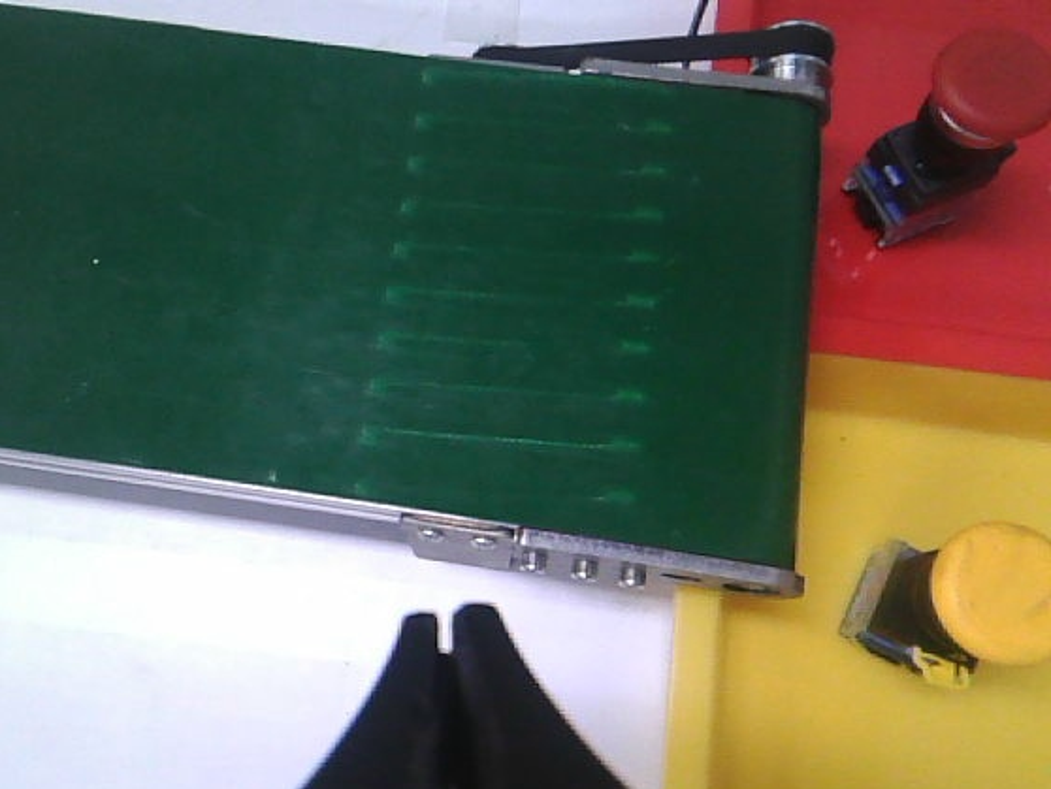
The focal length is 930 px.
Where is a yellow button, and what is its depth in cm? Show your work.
Pixel: (989, 582)
Endpoints: (990, 524), (990, 660)
Apparent size = 660 - 524 = 136 px
Actual size ≈ 3.6 cm
Depth = focal length · actual size / apparent size = 930 · 3.6 / 136 = 24.6 cm
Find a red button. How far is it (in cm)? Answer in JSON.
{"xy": [995, 70], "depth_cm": 28.7}
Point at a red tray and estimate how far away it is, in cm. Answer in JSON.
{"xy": [957, 296], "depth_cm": 34.7}
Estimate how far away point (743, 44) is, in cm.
30.4
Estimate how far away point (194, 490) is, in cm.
26.8
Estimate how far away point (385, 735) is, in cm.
8.3
